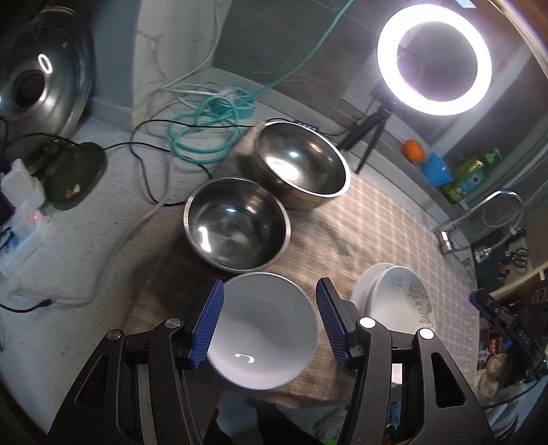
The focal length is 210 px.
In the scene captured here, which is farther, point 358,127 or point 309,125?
point 309,125

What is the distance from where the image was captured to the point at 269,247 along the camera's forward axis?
0.762ft

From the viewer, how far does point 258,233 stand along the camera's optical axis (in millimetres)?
251

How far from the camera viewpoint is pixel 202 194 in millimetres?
214

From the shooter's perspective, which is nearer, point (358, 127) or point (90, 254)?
point (90, 254)

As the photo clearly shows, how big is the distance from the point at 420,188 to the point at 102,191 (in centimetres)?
80.3

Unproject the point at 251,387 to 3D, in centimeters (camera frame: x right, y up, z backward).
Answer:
(-1.6, -13.5, -13.9)

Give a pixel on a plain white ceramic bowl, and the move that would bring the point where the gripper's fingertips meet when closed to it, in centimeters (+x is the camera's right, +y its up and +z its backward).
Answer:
[262,330], offset (-0.8, -7.8, -7.9)

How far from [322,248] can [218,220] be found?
0.160m

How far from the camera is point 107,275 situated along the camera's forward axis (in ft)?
0.662

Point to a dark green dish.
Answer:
(69, 173)

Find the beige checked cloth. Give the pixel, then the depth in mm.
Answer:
[377, 219], 389 mm

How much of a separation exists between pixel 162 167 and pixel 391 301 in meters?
0.434

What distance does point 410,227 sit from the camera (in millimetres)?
438

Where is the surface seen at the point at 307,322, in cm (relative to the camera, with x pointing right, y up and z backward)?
(3.7, -9.6, -19.3)

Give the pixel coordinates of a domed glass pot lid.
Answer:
[38, 74]

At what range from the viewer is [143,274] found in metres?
0.223

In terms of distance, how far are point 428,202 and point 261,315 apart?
678 millimetres

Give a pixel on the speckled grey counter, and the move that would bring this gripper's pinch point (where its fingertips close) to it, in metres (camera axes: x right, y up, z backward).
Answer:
(103, 246), offset (-0.222, 0.008, -0.084)

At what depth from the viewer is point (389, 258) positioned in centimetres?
34.8

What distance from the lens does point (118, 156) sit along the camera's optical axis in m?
0.278

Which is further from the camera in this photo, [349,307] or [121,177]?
[121,177]

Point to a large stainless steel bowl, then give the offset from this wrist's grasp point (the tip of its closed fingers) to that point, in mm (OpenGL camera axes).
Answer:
[301, 168], offset (49, 126, -185)
